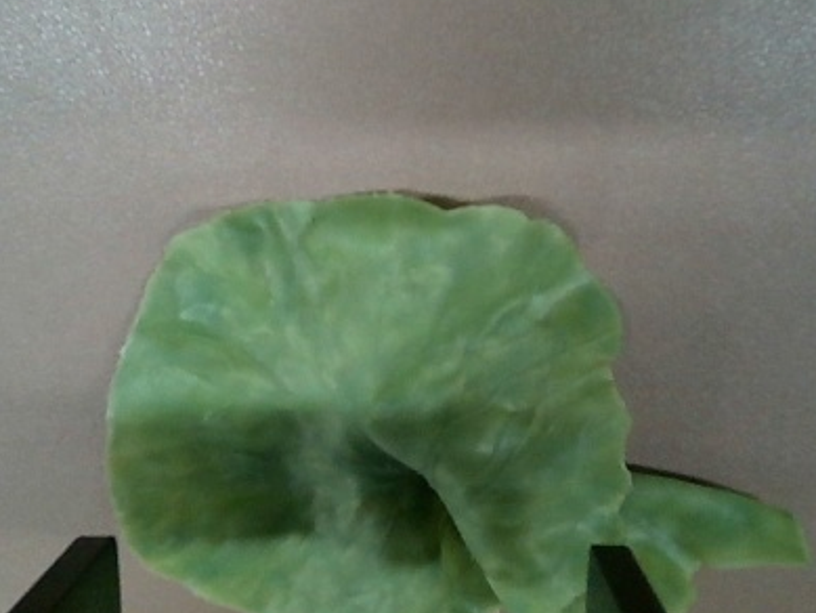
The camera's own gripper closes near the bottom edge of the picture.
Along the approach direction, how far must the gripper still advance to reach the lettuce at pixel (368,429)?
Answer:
about 1.1 centimetres
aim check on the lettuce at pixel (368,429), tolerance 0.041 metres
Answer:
yes
